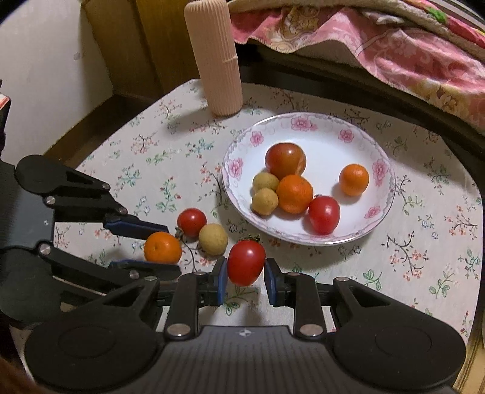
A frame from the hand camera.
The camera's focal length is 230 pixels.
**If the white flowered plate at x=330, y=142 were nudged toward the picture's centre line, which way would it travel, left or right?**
Left

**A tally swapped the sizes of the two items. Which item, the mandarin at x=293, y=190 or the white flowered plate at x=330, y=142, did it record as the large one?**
The mandarin

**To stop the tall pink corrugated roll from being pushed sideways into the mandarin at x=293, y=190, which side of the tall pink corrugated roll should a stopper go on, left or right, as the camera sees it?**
Right

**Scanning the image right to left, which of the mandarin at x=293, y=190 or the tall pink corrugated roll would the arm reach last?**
The tall pink corrugated roll

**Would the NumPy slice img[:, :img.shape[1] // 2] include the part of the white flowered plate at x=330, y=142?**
No

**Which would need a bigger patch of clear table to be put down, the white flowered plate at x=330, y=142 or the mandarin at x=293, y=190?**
The white flowered plate

